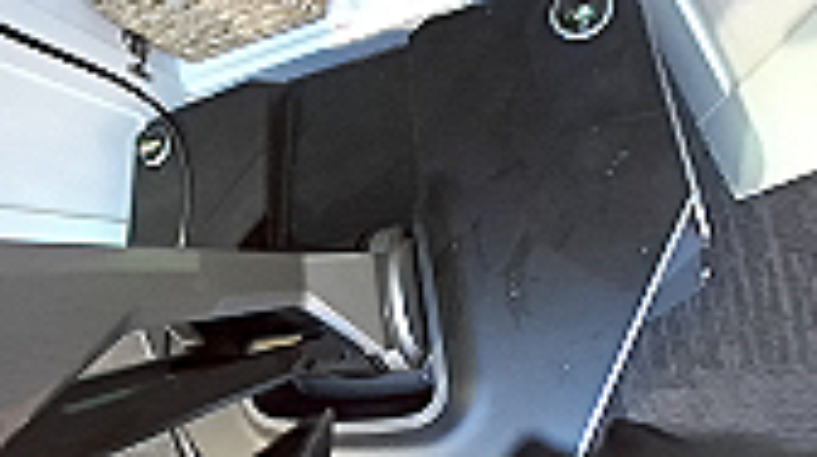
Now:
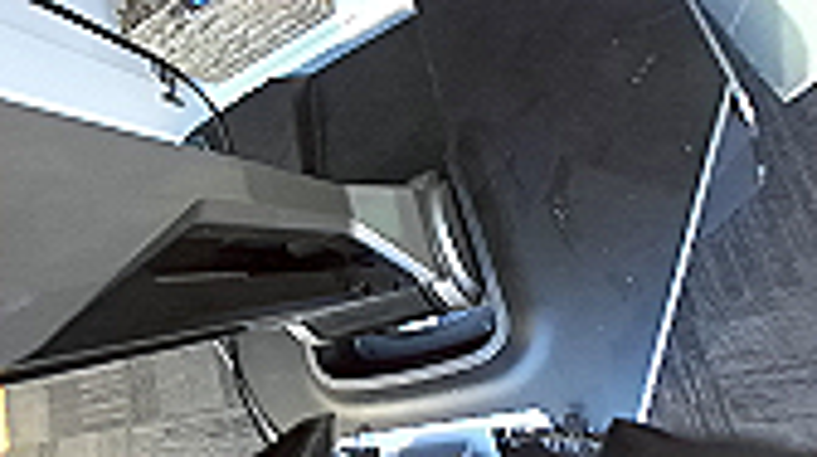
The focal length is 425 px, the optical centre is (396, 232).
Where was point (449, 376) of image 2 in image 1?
[383, 435]
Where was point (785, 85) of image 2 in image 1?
[740, 184]
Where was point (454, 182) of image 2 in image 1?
[417, 238]
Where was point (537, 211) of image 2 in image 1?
[492, 283]
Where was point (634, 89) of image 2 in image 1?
[604, 181]
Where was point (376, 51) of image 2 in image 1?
[362, 73]
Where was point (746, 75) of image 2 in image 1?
[708, 163]
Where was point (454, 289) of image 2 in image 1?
[399, 357]
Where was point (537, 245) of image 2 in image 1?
[488, 316]
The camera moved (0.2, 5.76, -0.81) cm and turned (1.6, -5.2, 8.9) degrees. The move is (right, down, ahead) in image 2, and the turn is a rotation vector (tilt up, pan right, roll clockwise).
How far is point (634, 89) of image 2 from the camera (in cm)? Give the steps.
Match in image 1: (604, 181)
Lens distortion: small
With the camera's turn undone = (604, 181) rotated by (-1.6, 5.2, -8.9) degrees = (643, 155)
Shift in y = 155 - 89 = 66 px
Pixels from centre = 155 - 232 = -77 px
Depth = (focal length · move down - pixels from centre · move ahead) / shift = (425 · 5.76 - (-77) · (-0.81)) / 66 = (2448 - 62.37) / 66 = 2385.63 / 66 = 36.1 cm
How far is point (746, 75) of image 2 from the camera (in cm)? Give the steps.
Match in image 1: (708, 163)
Lens distortion: small
With the camera's turn undone = (708, 163) rotated by (-1.6, 5.2, -8.9) degrees = (754, 117)
Shift in y = 117 - 75 = 42 px
Pixels from centre = 117 - 232 = -115 px
Depth = (focal length · move down - pixels from centre · move ahead) / shift = (425 · 5.76 - (-115) · (-0.81)) / 42 = (2448 - 93.15) / 42 = 2354.85 / 42 = 56.1 cm
